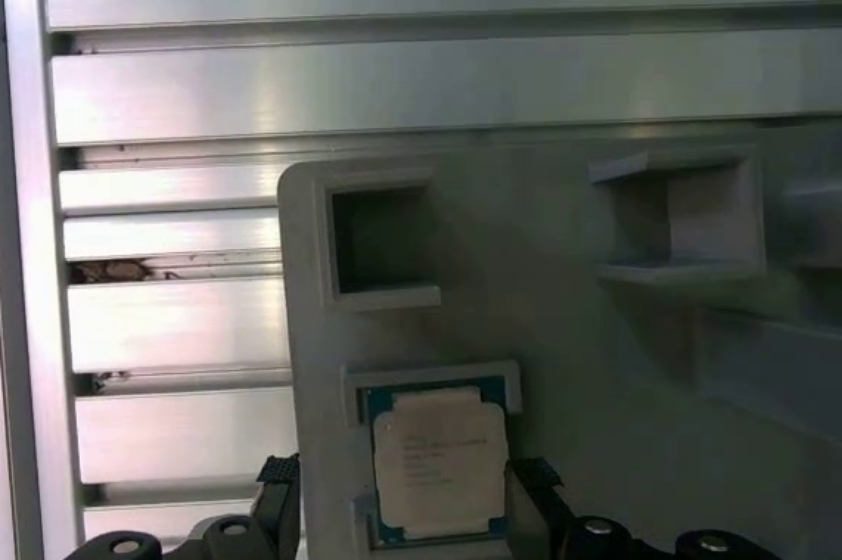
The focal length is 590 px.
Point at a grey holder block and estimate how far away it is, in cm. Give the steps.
Location: (689, 205)
Opposite edges: (619, 221), (761, 210)
Span in the image = √((761 − 619)² + (221 − 210)²) = 142 px
Actual span ≈ 4.5 cm
Depth = focal length × actual span ÷ span in the image = 590 × 4.5 ÷ 142 = 18.7 cm
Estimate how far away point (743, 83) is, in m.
0.208
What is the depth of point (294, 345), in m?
0.200
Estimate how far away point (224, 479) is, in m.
0.209
